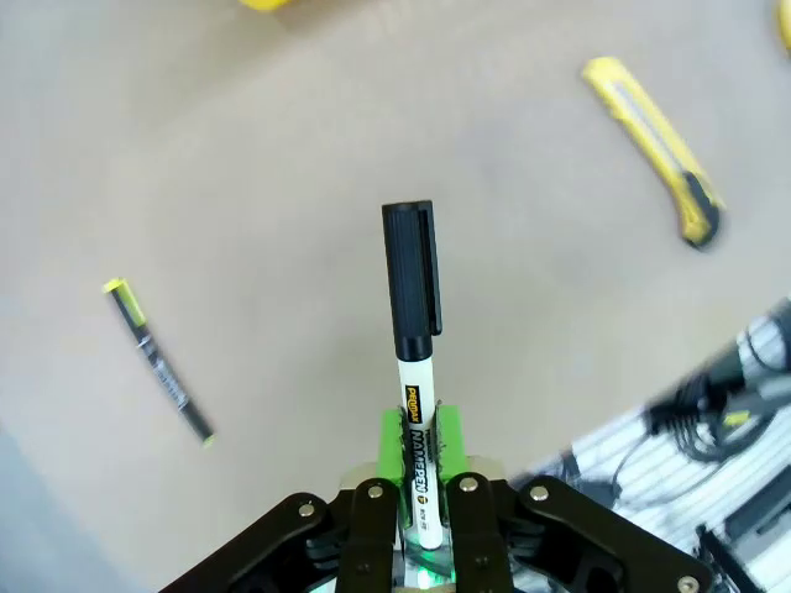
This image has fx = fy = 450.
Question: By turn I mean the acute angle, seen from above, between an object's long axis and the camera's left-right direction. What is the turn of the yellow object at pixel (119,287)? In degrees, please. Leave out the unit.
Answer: 47

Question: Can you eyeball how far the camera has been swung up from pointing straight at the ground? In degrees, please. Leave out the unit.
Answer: 15

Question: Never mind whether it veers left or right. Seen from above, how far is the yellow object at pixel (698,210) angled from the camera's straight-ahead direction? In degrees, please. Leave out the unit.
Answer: 44

